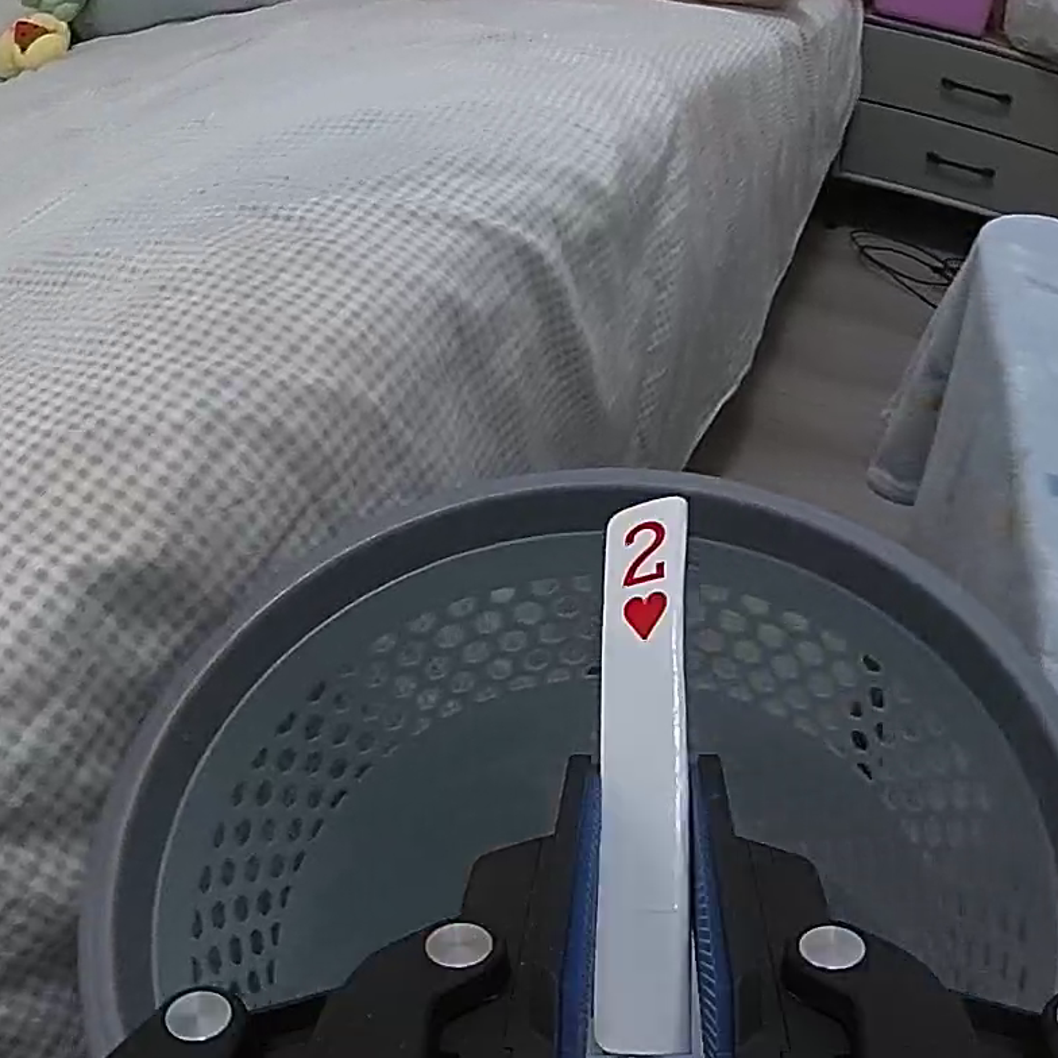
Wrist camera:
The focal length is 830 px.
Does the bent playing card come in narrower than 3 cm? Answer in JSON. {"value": true}
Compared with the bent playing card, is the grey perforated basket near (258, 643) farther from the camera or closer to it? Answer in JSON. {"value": "farther"}
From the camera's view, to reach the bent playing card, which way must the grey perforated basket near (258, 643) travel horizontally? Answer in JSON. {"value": "right"}
